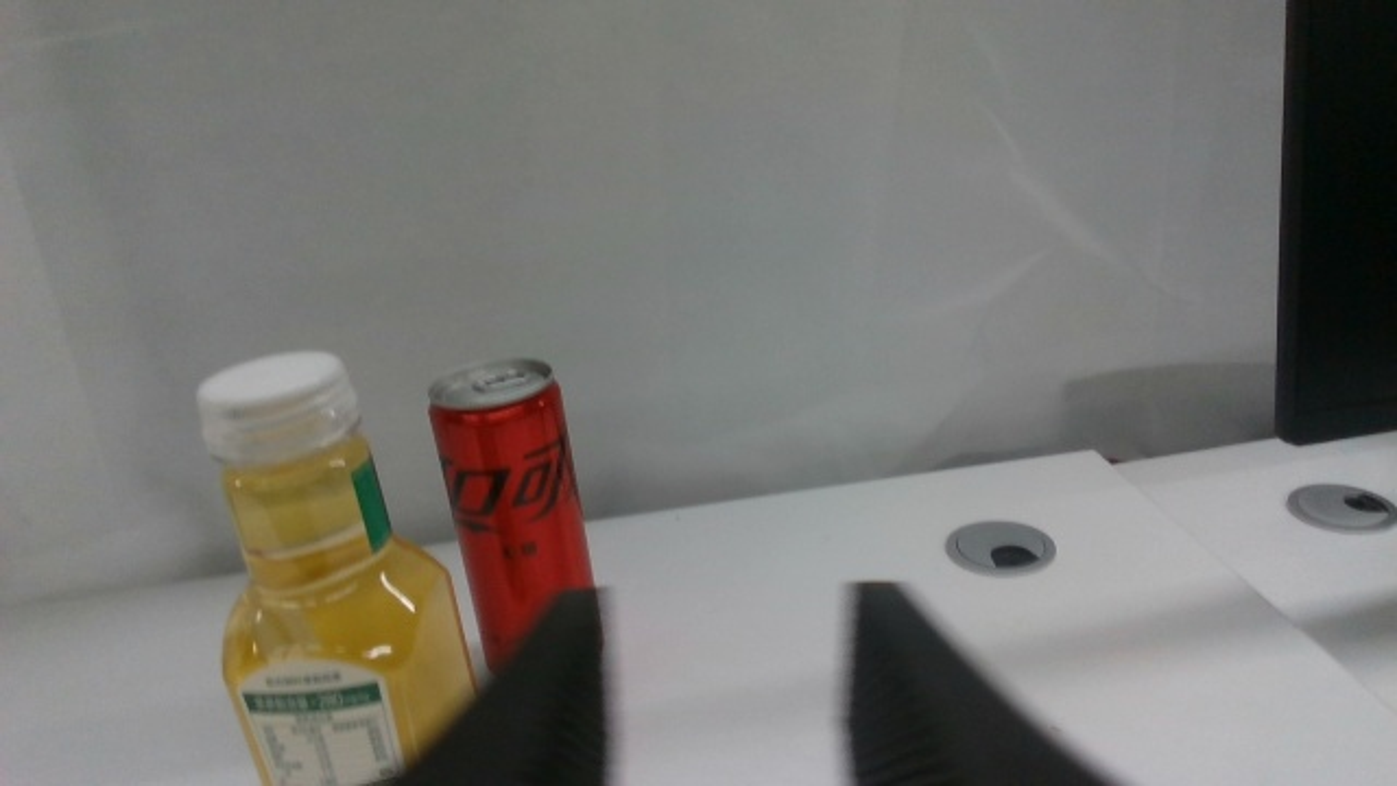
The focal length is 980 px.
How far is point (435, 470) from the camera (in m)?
0.619
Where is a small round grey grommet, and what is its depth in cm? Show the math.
Pixel: (992, 546)
Opposite edges: (946, 549), (1055, 549)
Apparent size = 1055 - 946 = 109 px
Physical size ≈ 5.7 cm
Distance from the camera = focal length * physical size / apparent size = 980 * 5.7 / 109 = 51.2 cm
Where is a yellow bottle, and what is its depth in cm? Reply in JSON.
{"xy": [345, 662], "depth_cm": 27.9}
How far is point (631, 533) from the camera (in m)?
0.601
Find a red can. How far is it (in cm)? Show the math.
Pixel: (496, 400)
Opposite edges: (456, 523), (577, 496)
Apparent size = sqrt((577 - 456)^2 + (523 - 496)^2) = 124 px
Physical size ≈ 5.4 cm
Distance from the camera = focal length * physical size / apparent size = 980 * 5.4 / 124 = 42.7 cm
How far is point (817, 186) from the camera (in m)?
0.596
